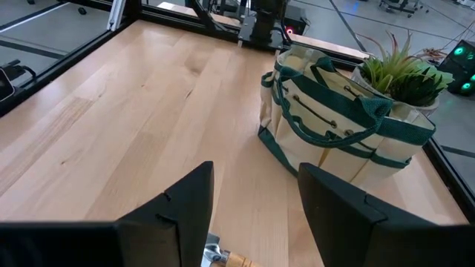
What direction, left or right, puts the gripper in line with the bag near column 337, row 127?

right

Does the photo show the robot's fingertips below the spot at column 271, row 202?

no

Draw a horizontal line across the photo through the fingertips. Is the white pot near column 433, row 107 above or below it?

above

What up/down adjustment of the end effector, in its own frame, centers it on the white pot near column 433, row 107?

29 mm down

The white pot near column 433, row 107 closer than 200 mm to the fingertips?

no

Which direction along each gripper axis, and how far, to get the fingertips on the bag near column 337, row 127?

103 mm right; 33 mm down; 162 mm forward

